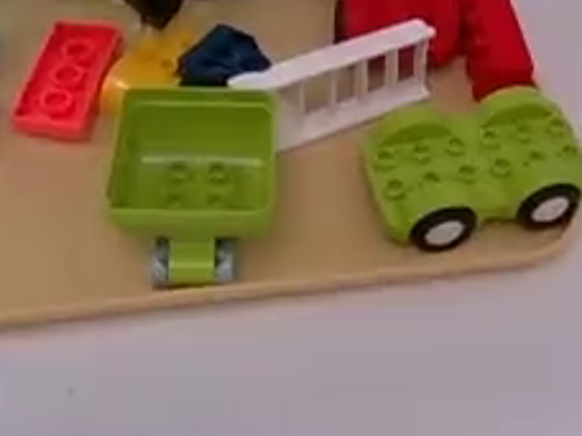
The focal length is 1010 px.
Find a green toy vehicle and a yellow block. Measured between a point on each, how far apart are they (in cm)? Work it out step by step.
Green toy vehicle: at (450, 172), depth ≈ 42.6 cm
Yellow block: at (149, 62), depth ≈ 46.1 cm
Offset in the image plane ≈ 14.5 cm
Depth offset = 46.1 - 42.6 = 3.5 cm
Straight-line distance = √(offset in the image plane² + depth offset²) = √(14.5² + 3.5²) = 14.9 cm
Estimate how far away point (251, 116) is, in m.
0.42
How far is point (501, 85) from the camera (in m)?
0.47
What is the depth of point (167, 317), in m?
0.40
